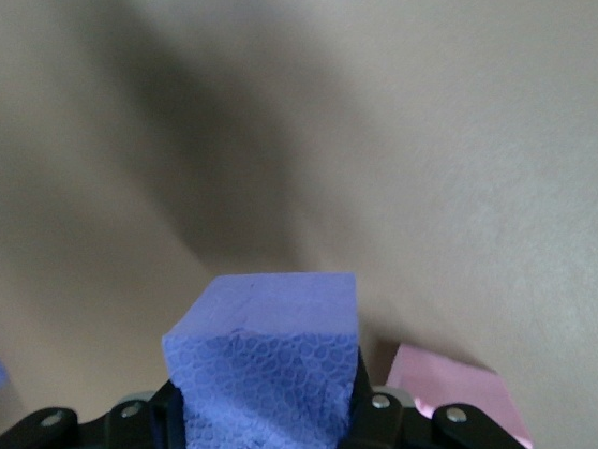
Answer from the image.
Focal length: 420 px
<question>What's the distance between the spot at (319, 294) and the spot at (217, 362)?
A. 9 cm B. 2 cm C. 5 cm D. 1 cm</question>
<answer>C</answer>
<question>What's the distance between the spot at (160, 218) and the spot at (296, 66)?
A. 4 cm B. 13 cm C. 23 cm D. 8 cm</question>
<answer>B</answer>
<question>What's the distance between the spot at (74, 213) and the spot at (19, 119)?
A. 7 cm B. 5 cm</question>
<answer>A</answer>
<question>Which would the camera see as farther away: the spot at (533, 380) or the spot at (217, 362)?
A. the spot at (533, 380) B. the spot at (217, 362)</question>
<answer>A</answer>
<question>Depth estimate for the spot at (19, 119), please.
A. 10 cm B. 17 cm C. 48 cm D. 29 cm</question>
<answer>D</answer>
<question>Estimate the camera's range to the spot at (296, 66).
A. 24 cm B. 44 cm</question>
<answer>A</answer>
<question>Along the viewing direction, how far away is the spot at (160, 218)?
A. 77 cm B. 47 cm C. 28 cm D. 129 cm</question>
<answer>C</answer>
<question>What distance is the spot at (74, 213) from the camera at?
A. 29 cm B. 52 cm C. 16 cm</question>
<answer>A</answer>
